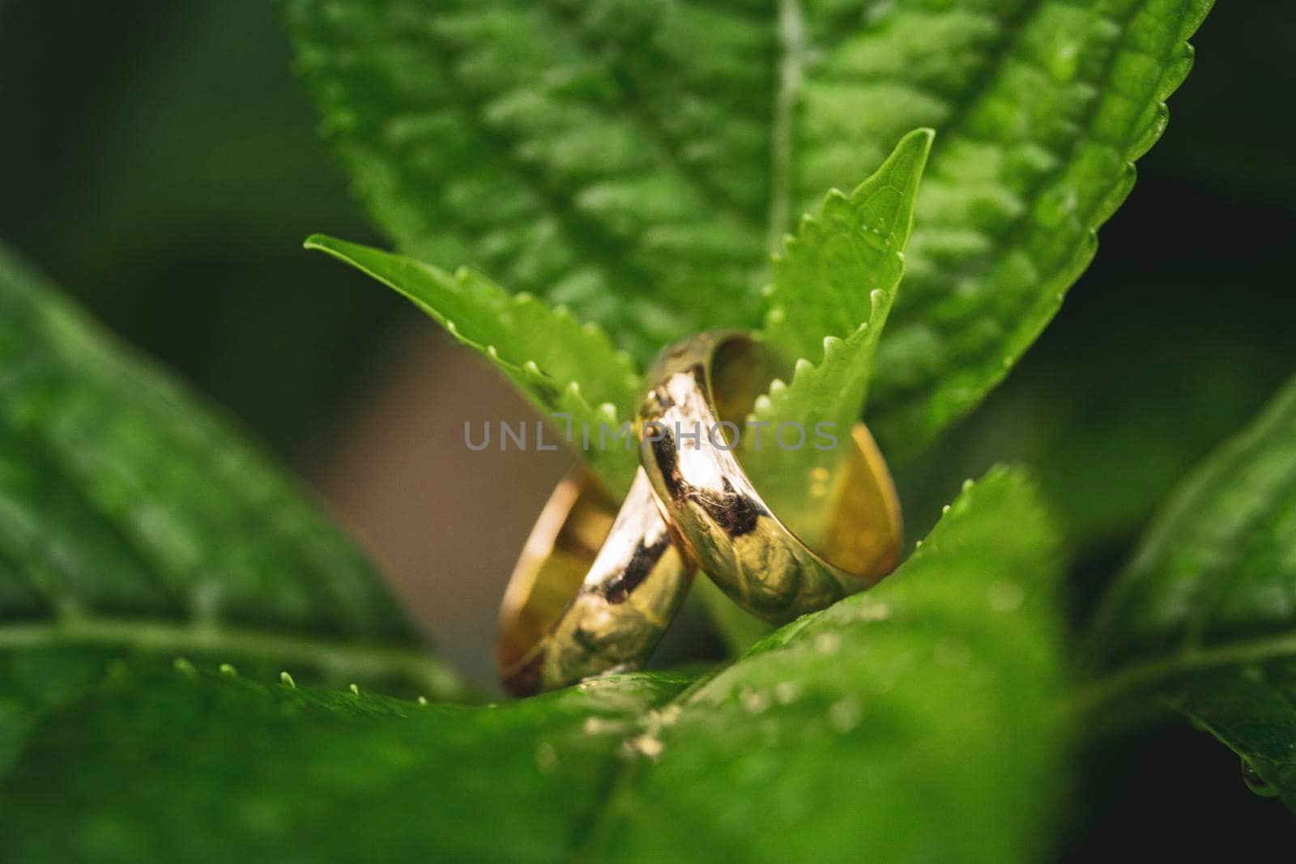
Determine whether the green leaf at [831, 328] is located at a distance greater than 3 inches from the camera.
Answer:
yes
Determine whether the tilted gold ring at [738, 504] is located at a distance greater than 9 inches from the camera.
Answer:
no
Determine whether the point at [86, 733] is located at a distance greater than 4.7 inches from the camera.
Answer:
no
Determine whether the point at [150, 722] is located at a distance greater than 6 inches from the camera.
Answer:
no
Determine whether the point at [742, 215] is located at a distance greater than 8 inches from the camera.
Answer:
no
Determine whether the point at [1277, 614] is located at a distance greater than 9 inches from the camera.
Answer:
no
